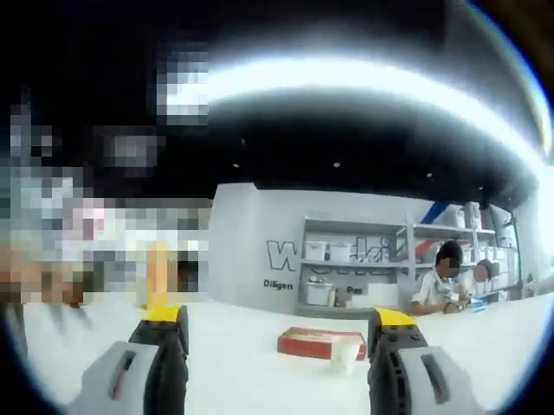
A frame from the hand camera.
- the box near (320, 342) farther than the cup near (348, 355) by: 0.10 m
- the spot at (200, 225) distance from lens: 3.56 m
- deeper object, the spot at (218, 344) vs the spot at (386, 142): The spot at (386, 142)
